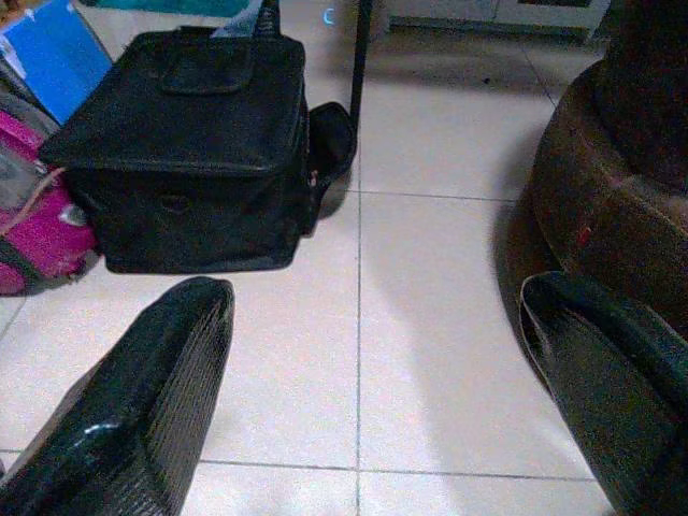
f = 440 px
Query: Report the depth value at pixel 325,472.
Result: Close to 57.6 centimetres.
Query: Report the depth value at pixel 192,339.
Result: Close to 7.4 centimetres.
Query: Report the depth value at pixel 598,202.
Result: Close to 50.0 centimetres.
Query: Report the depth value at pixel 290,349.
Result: Close to 68.7 centimetres.
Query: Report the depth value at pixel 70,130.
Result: Close to 65.5 centimetres.
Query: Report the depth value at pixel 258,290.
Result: Close to 75.8 centimetres.
